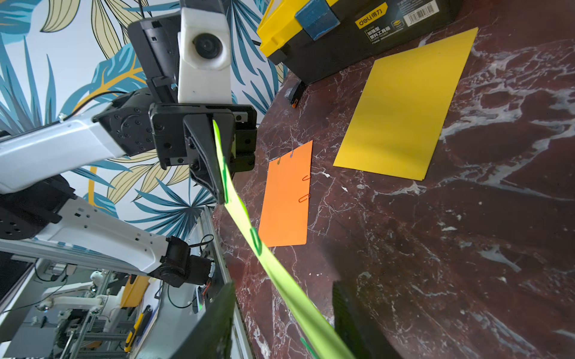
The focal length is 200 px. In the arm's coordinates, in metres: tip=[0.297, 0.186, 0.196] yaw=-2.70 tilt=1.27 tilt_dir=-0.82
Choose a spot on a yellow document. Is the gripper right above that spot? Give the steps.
Yellow document: at (401, 115)
Going straight down, the gripper lands at: (417, 324)
Gap right in the image ≈ 0.072 m (measured parallel to the ground, though from here the point appears left of the landing spot)
Gap up in the image ≈ 0.238 m
Image right, in the arm's axes = (cos(yaw), sin(yaw)) = (cos(-2.70), sin(-2.70)) = (-0.904, -0.427)
Image up, in the arm's axes = (-sin(yaw), cos(yaw)) = (0.427, -0.904)
Move = gap right × image right + gap up × image up = 0.072 × (-0.904, -0.427) + 0.238 × (0.427, -0.904) = (0.037, -0.246) m
New position = tip + move = (0.297, 0.186) + (0.037, -0.246) = (0.334, -0.060) m
Distance to move = √(0.037² + (-0.246)²) = 0.249 m
Lined up (within 0.02 m)? 0.249 ≥ 0.02, so no
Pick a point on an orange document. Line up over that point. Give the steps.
Orange document: at (286, 202)
Going straight down, the gripper lands at: (417, 324)
Gap right in the image ≈ -0.179 m
Gap up in the image ≈ 0.211 m
Image right, in the arm's axes = (cos(yaw), sin(yaw)) = (cos(-2.70), sin(-2.70)) = (-0.904, -0.427)
Image up, in the arm's axes = (-sin(yaw), cos(yaw)) = (0.427, -0.904)
Move = gap right × image right + gap up × image up = -0.179 × (-0.904, -0.427) + 0.211 × (0.427, -0.904) = (0.252, -0.114) m
New position = tip + move = (0.297, 0.186) + (0.252, -0.114) = (0.549, 0.072) m
Distance to move = √(0.252² + (-0.114)²) = 0.277 m
Lined up already (within 0.02 m)? 0.277 ≥ 0.02, so no
